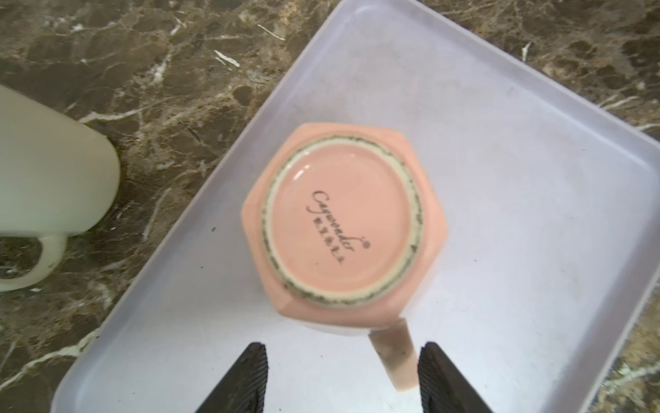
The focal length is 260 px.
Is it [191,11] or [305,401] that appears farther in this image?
[191,11]

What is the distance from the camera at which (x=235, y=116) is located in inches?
8.40

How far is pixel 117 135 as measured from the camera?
22.3cm

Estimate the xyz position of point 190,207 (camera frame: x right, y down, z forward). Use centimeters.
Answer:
(-9.8, 0.1, 18.8)

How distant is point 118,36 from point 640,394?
46.1 centimetres

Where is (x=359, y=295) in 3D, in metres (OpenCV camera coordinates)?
(0.008, 0.023, 0.071)

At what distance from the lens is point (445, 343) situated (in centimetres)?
16.6

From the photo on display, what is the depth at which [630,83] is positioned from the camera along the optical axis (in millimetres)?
180

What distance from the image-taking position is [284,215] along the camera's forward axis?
0.078 metres

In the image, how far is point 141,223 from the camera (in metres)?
0.208

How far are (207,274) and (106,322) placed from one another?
0.228 ft

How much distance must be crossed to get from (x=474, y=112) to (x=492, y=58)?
3.9cm

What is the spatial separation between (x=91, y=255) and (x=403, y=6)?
0.300m

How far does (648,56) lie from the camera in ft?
0.596

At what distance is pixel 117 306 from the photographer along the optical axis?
183mm

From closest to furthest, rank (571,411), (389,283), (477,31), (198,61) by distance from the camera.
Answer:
(389,283) < (571,411) < (477,31) < (198,61)

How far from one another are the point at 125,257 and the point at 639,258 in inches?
14.14

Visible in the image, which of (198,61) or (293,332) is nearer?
(293,332)

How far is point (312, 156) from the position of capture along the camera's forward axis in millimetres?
79

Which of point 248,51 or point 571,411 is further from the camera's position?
point 248,51

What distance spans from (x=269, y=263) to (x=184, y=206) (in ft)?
0.531

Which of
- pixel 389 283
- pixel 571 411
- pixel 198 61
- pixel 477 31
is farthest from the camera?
pixel 198 61

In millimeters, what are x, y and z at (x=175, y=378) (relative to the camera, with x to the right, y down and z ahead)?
(-106, 111, 183)
